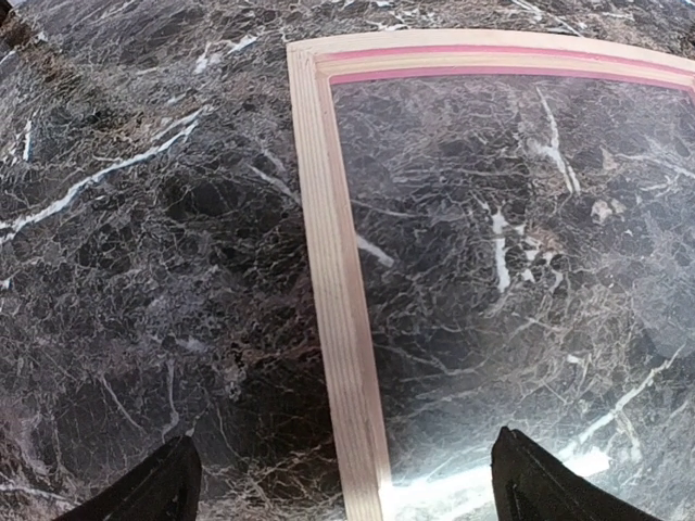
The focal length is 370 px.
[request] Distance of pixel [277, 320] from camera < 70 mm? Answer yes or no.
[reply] no
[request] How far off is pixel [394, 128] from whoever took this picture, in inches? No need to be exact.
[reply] The camera is 7 in from pixel [394, 128].
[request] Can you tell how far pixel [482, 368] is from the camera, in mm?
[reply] Roughly 155 mm.
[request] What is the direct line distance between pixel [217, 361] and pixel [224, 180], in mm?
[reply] Roughly 89 mm.
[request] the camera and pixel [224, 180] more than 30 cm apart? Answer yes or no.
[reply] no
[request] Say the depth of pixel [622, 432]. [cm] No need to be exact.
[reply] Around 14 cm.
